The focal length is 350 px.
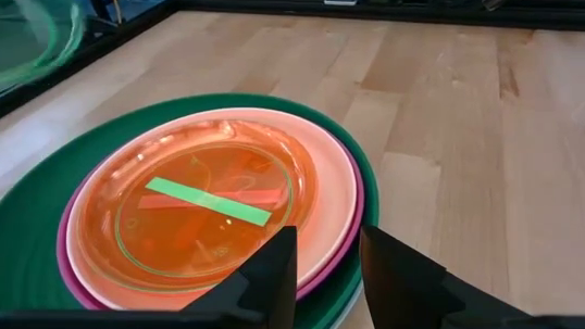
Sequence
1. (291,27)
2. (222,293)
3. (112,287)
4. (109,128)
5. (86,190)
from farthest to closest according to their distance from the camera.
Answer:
(291,27), (109,128), (86,190), (112,287), (222,293)

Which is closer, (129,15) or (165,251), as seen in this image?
(165,251)

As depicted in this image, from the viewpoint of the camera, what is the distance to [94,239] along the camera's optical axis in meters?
0.22

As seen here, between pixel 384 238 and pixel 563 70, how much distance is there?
1.377 feet

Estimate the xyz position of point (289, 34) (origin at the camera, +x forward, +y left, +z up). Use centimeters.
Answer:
(52.6, 0.4, 19.2)

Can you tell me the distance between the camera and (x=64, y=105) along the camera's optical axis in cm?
42.0

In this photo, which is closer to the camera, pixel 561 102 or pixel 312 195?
pixel 312 195

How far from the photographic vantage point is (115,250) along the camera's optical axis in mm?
210

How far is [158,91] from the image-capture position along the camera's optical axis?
42.7cm

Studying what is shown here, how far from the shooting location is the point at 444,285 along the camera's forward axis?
6.7 centimetres

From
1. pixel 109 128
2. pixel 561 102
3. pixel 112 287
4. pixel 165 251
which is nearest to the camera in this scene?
pixel 112 287

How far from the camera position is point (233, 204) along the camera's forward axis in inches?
9.50

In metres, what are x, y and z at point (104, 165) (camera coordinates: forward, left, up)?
(0.258, 0.138, -0.001)

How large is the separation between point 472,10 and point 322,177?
407 mm

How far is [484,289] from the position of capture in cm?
20.6

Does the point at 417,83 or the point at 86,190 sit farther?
the point at 417,83

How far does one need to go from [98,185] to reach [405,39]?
41.4 centimetres

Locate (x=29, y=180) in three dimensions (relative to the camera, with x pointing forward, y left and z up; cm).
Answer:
(25.6, 19.3, -1.2)

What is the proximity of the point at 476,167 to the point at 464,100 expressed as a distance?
104 mm

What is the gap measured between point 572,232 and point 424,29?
35.7 cm

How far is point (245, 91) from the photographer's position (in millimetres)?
409

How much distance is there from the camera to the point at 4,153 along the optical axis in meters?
0.36

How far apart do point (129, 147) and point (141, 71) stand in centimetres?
24.6
